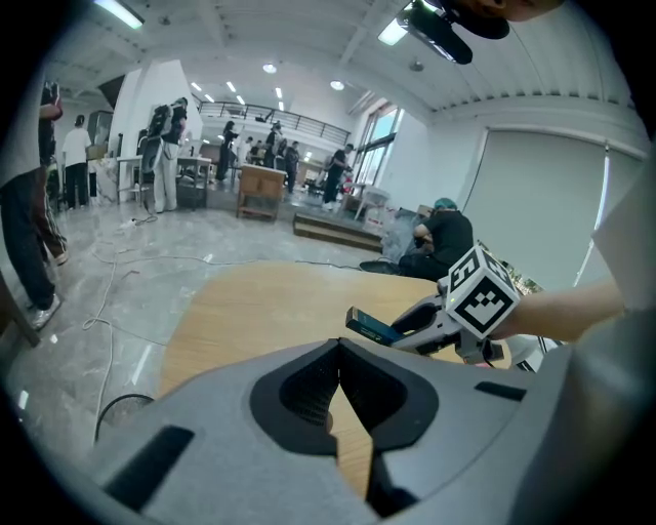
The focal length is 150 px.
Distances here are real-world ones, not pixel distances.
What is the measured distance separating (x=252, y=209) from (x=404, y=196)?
270.2 centimetres

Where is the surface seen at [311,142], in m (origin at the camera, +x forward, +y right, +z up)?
(5.128, -0.879, 4.732)

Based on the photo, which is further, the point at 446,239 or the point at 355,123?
the point at 355,123

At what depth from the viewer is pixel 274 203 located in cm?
221.6

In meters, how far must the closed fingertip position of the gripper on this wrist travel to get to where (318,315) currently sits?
0.20

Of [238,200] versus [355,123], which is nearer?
[238,200]

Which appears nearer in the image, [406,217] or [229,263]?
[229,263]

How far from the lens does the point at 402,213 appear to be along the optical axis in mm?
2067

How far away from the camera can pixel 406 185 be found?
270.2 centimetres

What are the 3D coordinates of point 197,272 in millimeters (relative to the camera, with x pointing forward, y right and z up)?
(835, -901, -60)

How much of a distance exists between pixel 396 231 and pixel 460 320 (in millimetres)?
2226

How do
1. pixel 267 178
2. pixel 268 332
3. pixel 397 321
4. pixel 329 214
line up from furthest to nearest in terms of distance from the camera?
pixel 329 214
pixel 267 178
pixel 397 321
pixel 268 332

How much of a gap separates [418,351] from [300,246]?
5.367 feet

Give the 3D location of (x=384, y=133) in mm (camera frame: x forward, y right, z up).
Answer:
(3860, 1581, 4010)

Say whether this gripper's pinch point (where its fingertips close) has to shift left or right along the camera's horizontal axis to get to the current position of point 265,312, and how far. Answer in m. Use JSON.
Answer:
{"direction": "left", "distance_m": 0.132}

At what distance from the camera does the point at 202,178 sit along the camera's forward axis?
1.78 metres

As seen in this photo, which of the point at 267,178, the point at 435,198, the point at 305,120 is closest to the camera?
the point at 267,178

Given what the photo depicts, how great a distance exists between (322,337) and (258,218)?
2.32m

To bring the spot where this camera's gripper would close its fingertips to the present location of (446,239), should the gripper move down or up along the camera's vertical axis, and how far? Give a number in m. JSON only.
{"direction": "up", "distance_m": 0.241}

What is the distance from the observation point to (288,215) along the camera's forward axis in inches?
95.08

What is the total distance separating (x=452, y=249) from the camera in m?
1.04

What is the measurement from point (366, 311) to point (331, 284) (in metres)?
0.12

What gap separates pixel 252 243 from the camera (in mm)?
1433

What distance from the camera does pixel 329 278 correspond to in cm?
43.3

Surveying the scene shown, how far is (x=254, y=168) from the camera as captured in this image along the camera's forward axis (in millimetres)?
1686

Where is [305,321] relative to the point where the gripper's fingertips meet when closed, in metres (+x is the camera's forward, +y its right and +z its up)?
(0.167, -0.060, -0.055)

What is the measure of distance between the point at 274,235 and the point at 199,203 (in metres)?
1.44
